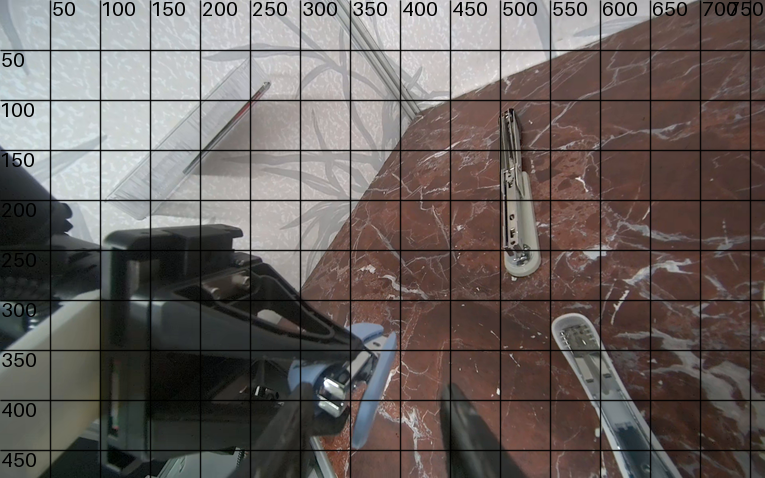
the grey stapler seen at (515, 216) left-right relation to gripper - Right.
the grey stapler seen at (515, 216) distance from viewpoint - 12.6 in.
